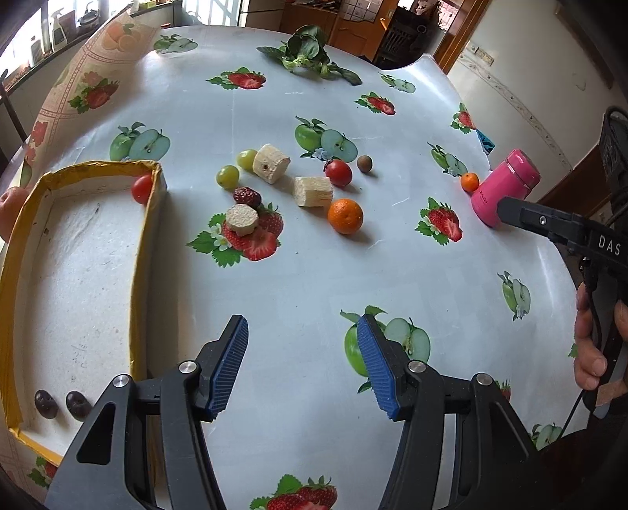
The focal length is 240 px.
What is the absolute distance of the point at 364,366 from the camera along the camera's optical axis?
0.189m

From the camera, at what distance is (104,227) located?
19.1 centimetres

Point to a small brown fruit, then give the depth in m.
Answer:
(364, 163), 0.290 m

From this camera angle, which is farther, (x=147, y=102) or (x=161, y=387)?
(x=147, y=102)

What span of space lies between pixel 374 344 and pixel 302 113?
329 mm

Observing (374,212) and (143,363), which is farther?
(374,212)

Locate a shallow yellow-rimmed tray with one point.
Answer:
(137, 251)

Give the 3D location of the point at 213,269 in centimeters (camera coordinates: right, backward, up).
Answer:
(-8.0, -20.6, -1.1)

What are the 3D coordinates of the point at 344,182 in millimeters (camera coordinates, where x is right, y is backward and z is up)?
(49, -270, 88)

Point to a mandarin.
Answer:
(345, 216)

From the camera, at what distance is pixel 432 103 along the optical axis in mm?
432

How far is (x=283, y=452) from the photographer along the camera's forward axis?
0.146 metres

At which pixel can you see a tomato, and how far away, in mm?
(338,172), 265 mm

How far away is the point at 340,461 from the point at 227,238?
0.751 ft

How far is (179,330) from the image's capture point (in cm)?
17.7

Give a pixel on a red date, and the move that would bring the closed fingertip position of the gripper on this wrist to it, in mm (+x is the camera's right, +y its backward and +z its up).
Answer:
(247,195), offset (-54, -96, 95)

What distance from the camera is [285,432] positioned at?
15.5cm

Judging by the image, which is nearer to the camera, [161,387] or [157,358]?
[161,387]

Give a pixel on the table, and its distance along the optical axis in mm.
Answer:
(294, 274), 221 mm

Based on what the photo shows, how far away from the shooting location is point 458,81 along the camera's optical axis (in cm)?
109.4

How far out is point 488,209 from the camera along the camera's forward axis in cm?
29.3

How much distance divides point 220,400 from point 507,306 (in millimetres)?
372

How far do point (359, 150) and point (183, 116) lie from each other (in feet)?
0.821
